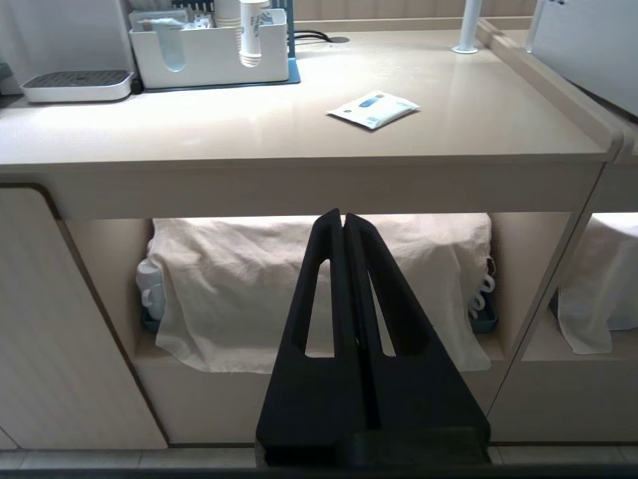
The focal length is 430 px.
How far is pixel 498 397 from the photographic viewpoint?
1.017 metres

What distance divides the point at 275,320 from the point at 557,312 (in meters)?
0.643

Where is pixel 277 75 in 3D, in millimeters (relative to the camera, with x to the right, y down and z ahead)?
(-80, -311, 821)

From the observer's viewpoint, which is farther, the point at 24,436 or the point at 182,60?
the point at 24,436

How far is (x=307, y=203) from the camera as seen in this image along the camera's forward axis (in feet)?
2.109

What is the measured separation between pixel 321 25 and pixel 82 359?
97.4cm

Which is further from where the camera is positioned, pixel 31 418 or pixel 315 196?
pixel 31 418

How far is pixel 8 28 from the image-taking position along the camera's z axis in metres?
0.754

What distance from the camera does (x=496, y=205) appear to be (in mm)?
657

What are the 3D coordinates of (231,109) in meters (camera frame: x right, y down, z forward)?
(-0.151, -0.222, 0.737)

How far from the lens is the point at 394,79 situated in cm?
84.0

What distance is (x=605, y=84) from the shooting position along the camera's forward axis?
714 millimetres

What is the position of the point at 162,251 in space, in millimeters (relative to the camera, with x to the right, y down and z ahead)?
(-337, 26, 916)

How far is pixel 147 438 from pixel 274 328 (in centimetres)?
49.8

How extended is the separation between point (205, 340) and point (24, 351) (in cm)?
36.4

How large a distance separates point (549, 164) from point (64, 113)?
0.779 m

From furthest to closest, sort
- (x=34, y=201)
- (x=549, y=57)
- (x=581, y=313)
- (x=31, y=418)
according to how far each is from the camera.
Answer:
(x=31, y=418) → (x=581, y=313) → (x=549, y=57) → (x=34, y=201)

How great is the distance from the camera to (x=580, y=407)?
105.1 centimetres

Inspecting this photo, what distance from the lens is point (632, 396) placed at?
40.18 inches

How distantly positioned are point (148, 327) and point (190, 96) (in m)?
0.512

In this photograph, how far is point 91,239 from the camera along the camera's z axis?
0.747 meters

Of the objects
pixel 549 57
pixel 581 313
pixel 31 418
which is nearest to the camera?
pixel 549 57
